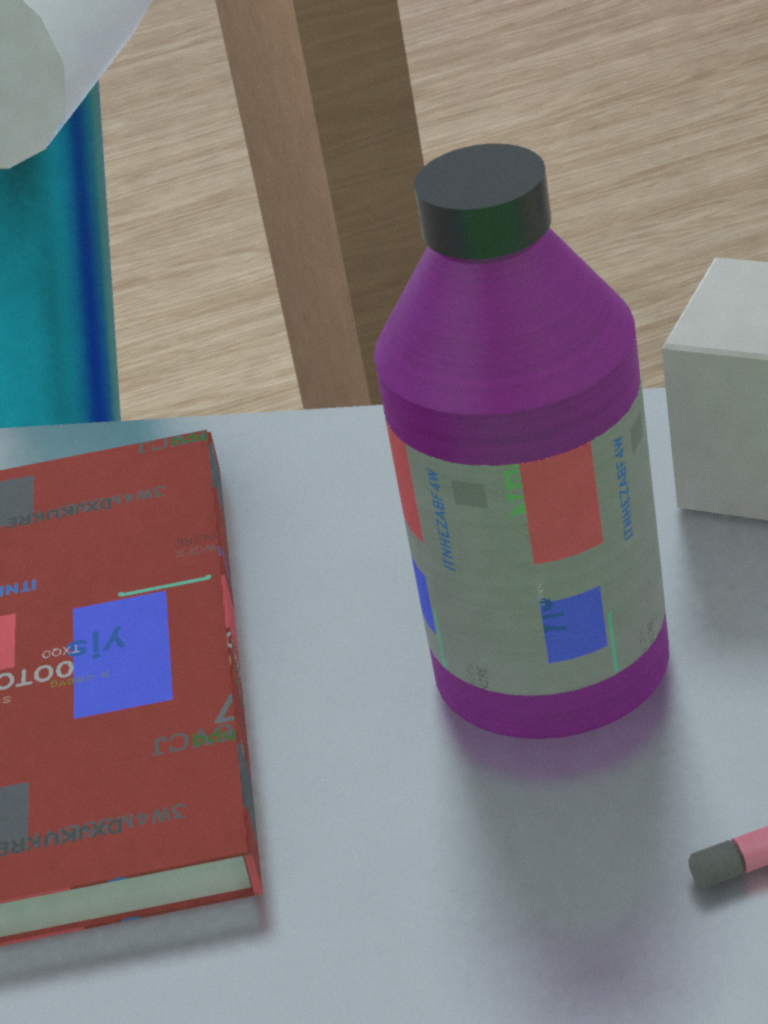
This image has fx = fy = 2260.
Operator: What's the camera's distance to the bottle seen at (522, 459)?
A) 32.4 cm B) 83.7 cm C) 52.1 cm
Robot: C
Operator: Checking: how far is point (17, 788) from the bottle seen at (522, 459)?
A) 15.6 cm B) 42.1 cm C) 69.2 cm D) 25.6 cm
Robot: A
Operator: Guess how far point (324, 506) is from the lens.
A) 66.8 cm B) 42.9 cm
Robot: A
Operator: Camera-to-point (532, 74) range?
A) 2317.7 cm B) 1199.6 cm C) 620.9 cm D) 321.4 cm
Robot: D
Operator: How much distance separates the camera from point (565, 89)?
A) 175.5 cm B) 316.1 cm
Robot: B
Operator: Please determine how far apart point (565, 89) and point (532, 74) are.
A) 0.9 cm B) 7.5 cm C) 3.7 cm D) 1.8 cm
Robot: B
